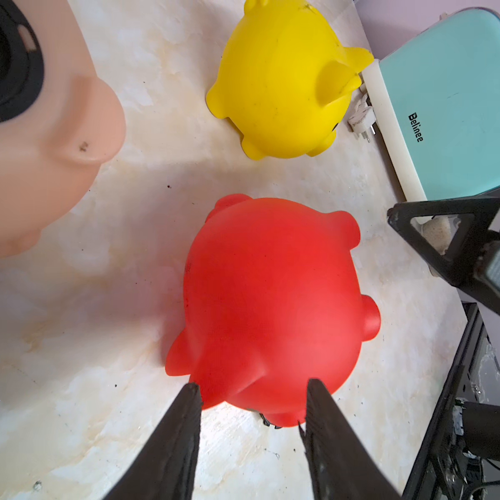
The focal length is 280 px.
how much do we translate the arm in the plane normal to the approach direction to target the yellow pig
[inches] Round it.
right: 1, then up: 4

Is the red piggy bank rightward of where the gripper currently is? True or false?
True

How far must the end effector move forward until its tips are level with the yellow pig (inches)? Round it. Digits only.
7

